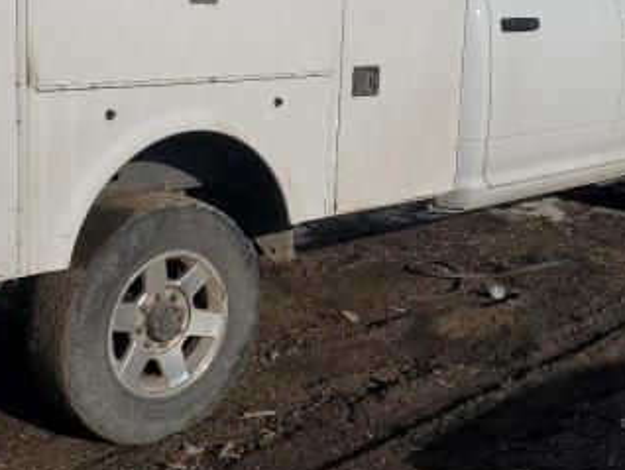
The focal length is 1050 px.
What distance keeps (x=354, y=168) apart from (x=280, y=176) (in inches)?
18.4

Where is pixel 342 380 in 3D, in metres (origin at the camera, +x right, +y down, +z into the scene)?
(0.13, 0.63, 4.67)

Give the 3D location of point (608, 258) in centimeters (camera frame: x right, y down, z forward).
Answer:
(182, 14, 670)

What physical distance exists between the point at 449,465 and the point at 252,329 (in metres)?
0.89

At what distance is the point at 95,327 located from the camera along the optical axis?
3.62 metres

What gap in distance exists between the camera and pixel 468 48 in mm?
4947

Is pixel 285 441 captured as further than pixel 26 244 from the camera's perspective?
Yes

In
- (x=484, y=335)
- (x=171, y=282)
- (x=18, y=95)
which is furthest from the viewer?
(x=484, y=335)

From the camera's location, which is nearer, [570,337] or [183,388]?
[183,388]

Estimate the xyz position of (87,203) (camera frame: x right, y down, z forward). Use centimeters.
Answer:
(-76, -11, 352)

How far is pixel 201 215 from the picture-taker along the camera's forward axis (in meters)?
3.86

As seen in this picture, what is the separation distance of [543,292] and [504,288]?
21cm

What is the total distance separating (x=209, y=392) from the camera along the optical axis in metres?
4.08

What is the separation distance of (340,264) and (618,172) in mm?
1732

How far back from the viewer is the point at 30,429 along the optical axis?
4.06 m

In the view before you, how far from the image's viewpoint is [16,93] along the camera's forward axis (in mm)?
3240

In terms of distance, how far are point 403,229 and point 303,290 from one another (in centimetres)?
155

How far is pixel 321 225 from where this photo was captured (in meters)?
7.11

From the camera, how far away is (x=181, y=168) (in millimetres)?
4109

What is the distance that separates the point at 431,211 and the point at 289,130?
4.58ft

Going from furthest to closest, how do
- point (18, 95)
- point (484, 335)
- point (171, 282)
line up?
point (484, 335) → point (171, 282) → point (18, 95)

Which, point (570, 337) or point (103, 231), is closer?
point (103, 231)

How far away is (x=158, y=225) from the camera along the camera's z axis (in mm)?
3698
